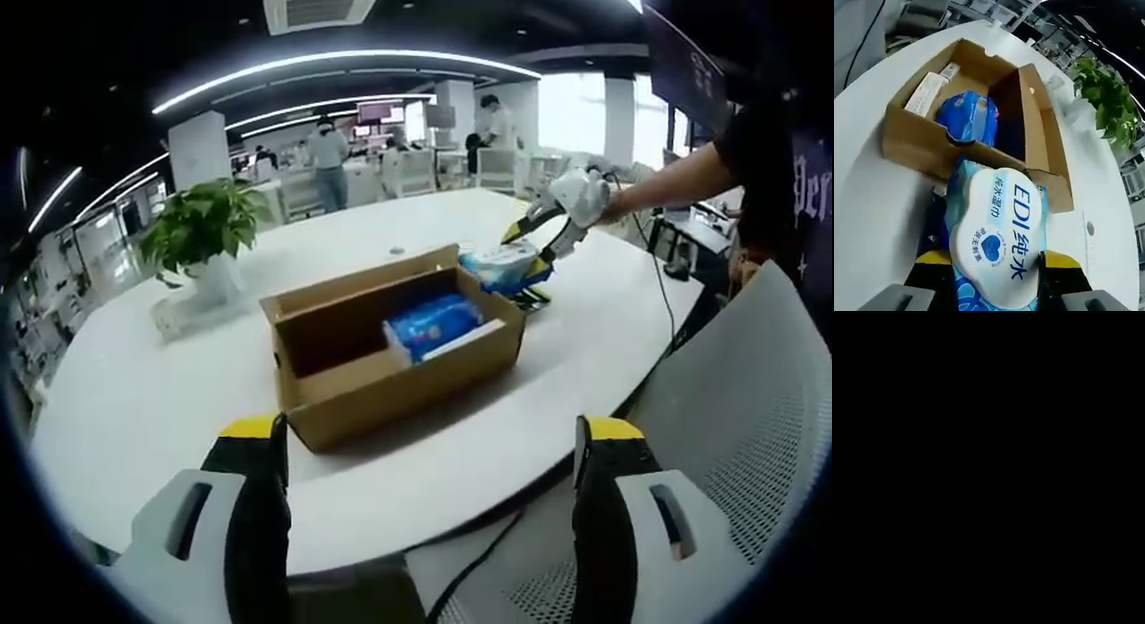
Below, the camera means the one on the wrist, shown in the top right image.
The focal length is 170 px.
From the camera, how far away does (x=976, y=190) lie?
10.1 centimetres

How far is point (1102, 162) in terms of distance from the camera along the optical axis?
0.653 m

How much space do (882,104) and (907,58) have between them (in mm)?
177

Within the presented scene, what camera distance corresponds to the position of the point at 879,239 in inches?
5.26

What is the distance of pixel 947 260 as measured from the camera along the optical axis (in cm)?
7.7

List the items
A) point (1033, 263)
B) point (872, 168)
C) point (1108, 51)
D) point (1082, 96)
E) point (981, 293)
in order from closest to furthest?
point (981, 293) < point (1033, 263) < point (872, 168) < point (1082, 96) < point (1108, 51)

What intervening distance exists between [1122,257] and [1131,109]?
542 mm

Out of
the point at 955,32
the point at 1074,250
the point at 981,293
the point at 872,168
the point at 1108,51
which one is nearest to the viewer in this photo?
the point at 981,293

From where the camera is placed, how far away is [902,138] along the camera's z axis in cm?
15.3

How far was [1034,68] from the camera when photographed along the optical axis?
0.358 metres

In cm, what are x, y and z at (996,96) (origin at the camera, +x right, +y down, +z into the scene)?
(1.3, -13.5, 36.9)

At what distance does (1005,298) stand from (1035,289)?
0.084 feet

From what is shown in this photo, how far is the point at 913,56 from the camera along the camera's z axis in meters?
0.332

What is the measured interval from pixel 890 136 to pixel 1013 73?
0.313 metres

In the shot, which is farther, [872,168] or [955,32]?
[955,32]

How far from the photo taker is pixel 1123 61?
3782mm

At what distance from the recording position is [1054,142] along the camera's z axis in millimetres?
366

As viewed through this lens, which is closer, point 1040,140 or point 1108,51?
point 1040,140

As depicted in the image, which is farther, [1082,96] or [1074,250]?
[1082,96]

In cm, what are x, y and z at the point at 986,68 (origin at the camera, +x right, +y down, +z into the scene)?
(-1.0, -21.0, 36.4)

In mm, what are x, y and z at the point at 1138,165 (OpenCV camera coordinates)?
(2843, 111, 2292)

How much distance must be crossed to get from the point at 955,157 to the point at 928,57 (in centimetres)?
33.6

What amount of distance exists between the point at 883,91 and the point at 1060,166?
0.365 meters
